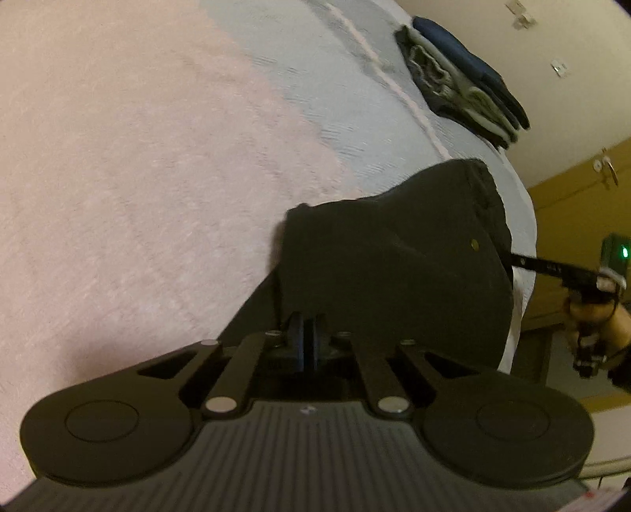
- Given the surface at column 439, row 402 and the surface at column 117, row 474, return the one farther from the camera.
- The surface at column 439, row 402.
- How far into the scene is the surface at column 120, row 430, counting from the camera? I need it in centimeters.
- 4.6 cm.
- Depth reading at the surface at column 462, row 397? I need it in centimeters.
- 6.1 cm.
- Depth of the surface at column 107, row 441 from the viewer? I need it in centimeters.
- 4.2 cm.
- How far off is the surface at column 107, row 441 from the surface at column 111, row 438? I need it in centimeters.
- 0.1 cm.
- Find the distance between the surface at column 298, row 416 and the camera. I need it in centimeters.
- 6.1 cm.
